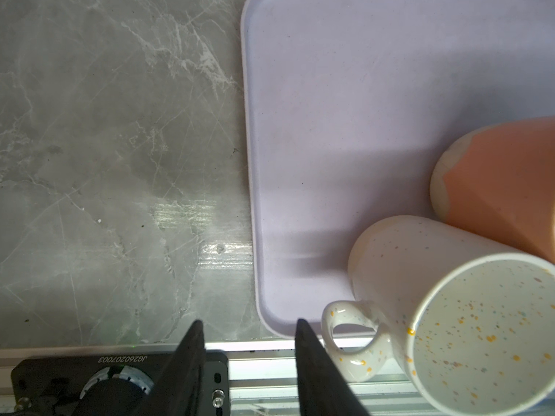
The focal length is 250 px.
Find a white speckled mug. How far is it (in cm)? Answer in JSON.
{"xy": [458, 321], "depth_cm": 17.9}
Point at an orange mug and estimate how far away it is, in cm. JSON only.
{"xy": [515, 191], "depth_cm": 13.2}
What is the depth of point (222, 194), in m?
0.209
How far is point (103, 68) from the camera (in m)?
0.192
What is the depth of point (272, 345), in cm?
23.3
